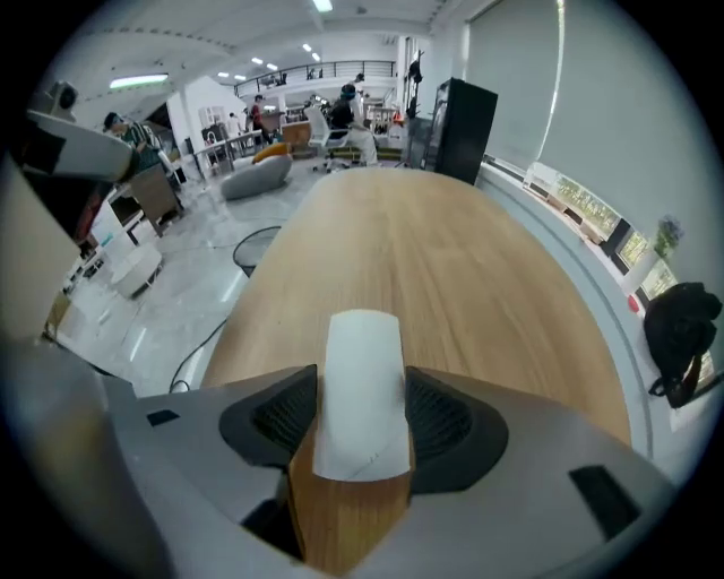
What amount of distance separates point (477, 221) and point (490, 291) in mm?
187

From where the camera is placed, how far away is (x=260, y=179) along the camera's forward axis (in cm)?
145.6

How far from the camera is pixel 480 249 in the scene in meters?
0.218

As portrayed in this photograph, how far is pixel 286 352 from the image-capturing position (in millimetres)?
123

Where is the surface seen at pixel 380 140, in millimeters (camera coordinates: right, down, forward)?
(363, -2978, 2869)

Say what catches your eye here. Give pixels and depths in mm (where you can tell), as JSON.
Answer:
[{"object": "wooden table", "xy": [453, 261], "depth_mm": 197}, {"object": "black backpack", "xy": [679, 335]}]

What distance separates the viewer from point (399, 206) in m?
0.299

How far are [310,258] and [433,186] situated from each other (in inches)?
15.91

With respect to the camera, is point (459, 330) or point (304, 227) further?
point (304, 227)

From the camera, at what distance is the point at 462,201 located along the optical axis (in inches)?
13.30

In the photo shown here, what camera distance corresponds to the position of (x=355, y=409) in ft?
0.263

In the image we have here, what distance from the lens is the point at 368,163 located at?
219.4cm

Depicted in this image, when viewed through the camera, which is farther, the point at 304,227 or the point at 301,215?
the point at 301,215

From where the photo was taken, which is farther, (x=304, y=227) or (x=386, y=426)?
(x=304, y=227)

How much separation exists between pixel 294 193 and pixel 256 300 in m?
1.782

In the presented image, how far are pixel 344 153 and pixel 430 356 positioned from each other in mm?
3467

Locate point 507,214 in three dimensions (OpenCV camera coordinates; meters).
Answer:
(0.351, -0.174, 0.323)

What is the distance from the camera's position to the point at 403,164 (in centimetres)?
245.8
